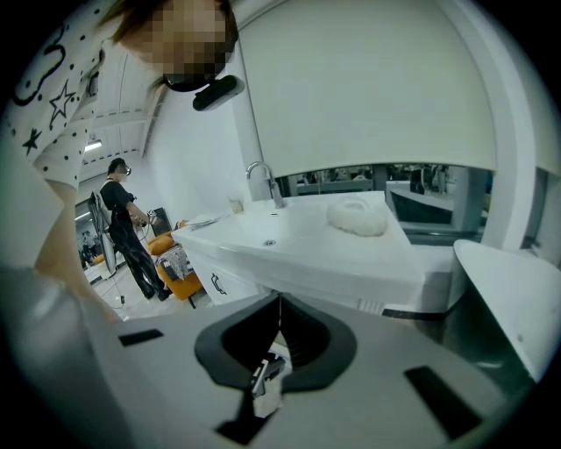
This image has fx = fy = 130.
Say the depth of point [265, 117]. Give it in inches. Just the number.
30.4
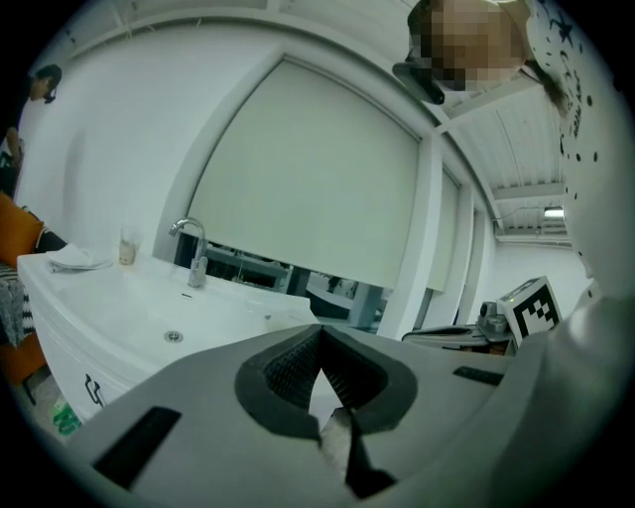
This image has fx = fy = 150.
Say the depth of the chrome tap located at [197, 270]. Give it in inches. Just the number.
17.8
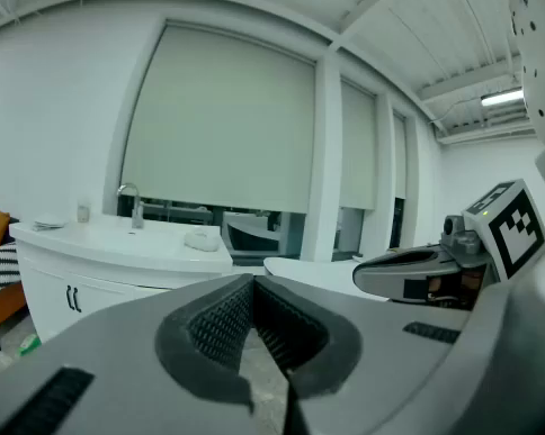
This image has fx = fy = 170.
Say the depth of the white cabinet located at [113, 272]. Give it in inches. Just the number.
18.4
